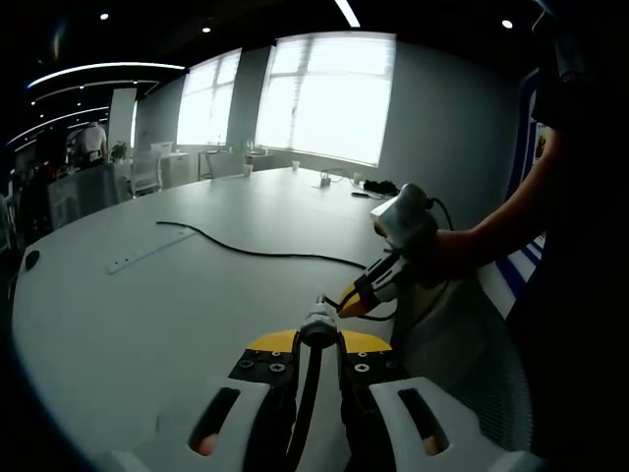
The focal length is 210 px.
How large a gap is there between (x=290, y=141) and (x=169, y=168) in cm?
211.5

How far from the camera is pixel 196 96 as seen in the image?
3.131 meters

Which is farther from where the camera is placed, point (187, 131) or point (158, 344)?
point (187, 131)

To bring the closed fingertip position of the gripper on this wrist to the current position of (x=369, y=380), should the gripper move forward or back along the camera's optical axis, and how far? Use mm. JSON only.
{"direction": "back", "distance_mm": 54}

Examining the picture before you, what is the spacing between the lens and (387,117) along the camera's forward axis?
6.713ft

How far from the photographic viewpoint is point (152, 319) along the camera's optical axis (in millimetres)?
254

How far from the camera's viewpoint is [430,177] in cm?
206.1

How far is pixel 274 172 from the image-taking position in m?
1.676

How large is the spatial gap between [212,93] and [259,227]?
13.332 ft

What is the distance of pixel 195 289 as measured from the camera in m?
0.351

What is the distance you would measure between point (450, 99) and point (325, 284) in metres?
2.560

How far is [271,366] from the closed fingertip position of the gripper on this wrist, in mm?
50

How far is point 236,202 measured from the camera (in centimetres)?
85.5

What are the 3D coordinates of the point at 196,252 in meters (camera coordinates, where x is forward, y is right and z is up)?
(0.464, -0.311, -0.037)

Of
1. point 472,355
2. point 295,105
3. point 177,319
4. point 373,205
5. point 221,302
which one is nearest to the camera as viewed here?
point 472,355

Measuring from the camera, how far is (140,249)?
414 mm

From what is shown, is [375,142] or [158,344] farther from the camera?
[375,142]

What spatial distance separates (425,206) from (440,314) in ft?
0.553

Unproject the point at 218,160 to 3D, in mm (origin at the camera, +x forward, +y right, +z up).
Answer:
(1356, -746, 579)

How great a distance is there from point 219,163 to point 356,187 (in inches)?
42.32

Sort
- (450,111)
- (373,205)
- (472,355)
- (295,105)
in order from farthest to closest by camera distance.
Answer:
(295,105)
(450,111)
(373,205)
(472,355)

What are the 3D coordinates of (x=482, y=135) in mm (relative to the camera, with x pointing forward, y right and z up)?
(1600, 1881, 1177)

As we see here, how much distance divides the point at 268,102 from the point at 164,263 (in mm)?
3117

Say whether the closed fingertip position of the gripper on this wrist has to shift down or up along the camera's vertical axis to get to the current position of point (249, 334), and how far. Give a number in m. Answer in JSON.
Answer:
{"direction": "down", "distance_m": 0.095}

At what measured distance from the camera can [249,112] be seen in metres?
2.756

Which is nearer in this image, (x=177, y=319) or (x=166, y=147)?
(x=177, y=319)

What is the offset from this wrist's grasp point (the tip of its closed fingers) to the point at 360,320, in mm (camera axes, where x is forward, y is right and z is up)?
(243, 75, -94)
